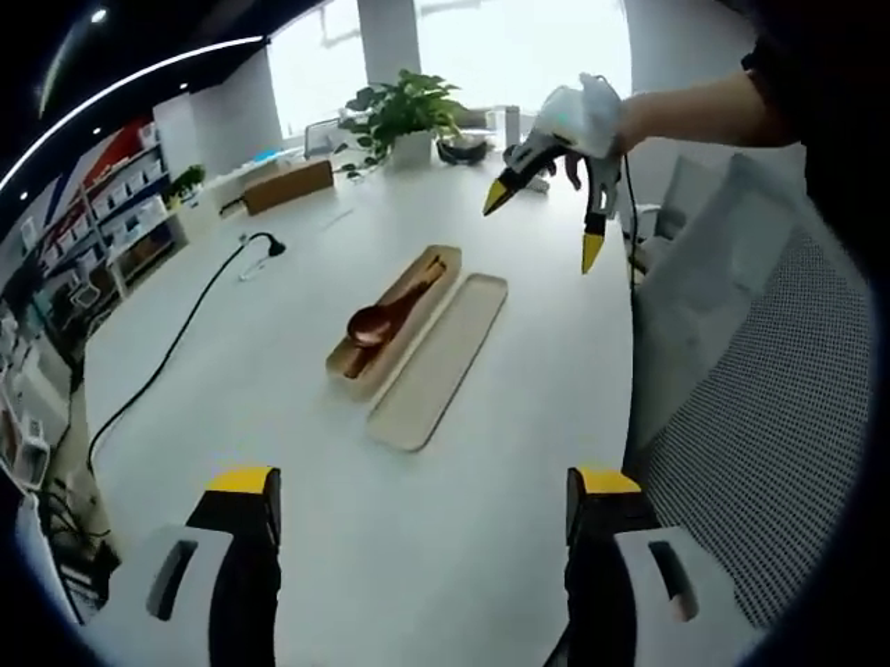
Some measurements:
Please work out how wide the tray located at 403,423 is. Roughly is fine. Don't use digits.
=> Six centimetres
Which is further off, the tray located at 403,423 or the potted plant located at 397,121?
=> The potted plant
